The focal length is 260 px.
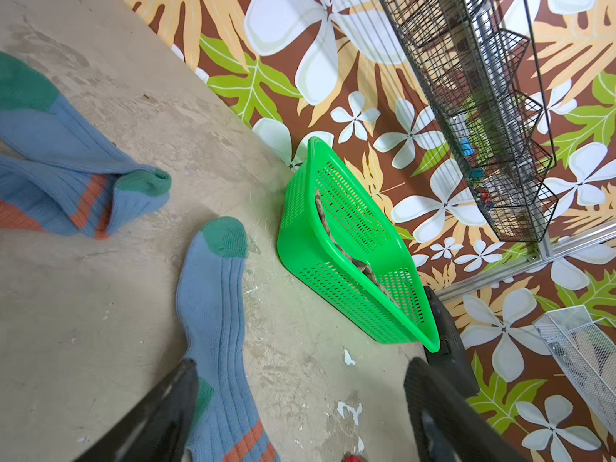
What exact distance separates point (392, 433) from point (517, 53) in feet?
2.008

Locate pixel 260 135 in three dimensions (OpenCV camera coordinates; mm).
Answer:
(-100, -187, 541)

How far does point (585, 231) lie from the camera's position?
29.81 inches

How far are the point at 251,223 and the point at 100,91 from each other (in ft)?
0.683

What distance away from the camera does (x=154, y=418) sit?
6.9cm

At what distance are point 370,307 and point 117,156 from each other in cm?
35.5

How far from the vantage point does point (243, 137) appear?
45.2cm

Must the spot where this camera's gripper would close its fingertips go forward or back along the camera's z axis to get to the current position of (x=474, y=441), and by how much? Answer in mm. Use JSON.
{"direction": "back", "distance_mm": 34}

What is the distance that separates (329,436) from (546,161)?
0.691 meters

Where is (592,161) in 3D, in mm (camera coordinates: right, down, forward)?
(652, -150, 597)

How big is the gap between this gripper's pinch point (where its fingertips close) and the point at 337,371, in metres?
0.297

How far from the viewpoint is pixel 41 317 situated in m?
0.156

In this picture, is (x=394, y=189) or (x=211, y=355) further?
(x=394, y=189)

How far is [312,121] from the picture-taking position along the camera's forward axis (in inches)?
20.65

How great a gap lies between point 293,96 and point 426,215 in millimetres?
455

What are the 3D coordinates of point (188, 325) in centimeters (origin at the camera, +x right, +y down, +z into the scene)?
(-9.8, 7.3, 21.2)

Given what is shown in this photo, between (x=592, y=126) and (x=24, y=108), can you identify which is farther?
(x=592, y=126)

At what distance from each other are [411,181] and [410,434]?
47.8 cm

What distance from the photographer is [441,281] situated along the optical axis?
915 millimetres

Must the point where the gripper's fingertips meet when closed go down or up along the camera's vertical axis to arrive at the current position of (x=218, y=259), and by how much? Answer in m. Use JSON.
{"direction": "up", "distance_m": 0.021}

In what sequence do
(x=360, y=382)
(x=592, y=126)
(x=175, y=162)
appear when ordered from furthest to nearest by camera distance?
(x=592, y=126), (x=360, y=382), (x=175, y=162)

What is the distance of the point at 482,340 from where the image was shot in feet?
2.684

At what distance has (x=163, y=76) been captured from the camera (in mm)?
354

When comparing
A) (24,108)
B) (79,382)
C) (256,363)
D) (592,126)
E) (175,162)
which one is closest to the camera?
(79,382)

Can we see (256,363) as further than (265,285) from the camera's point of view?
No

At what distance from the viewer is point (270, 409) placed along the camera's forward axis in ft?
0.830

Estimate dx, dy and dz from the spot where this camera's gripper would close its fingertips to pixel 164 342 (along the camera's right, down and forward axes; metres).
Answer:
(-0.113, 0.033, 0.110)
